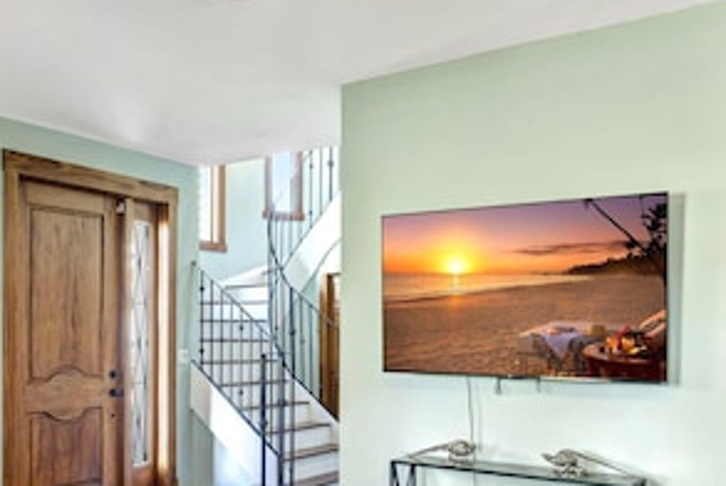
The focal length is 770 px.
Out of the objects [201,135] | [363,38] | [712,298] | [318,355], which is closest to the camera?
[712,298]

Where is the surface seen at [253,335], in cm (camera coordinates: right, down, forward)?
(-97, 86, 697)

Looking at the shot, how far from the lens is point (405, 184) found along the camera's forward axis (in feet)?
13.2

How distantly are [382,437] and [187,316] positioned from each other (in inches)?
107

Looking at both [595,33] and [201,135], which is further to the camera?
[201,135]

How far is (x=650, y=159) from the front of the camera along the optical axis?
329cm

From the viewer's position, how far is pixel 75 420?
5442mm

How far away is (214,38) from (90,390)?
299 cm

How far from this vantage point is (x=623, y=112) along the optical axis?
338cm

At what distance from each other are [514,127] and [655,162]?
2.31ft

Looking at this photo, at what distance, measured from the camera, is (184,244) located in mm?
6220

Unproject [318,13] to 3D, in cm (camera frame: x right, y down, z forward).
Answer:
(-18, -96, 341)

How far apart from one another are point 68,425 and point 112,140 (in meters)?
2.02

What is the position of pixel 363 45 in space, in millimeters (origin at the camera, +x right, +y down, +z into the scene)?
(9, -915, 3759)

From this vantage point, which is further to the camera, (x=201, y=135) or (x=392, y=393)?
(x=201, y=135)

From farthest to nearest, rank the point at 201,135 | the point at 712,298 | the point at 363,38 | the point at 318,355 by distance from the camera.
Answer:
the point at 318,355 → the point at 201,135 → the point at 363,38 → the point at 712,298

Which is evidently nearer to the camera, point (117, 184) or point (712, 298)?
point (712, 298)

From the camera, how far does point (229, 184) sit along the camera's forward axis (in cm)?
844

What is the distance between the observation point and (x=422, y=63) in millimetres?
3964

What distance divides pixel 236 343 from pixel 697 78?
4.57 meters

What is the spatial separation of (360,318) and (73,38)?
1908 millimetres

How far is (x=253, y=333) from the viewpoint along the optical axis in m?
6.98

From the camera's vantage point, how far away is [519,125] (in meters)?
3.68
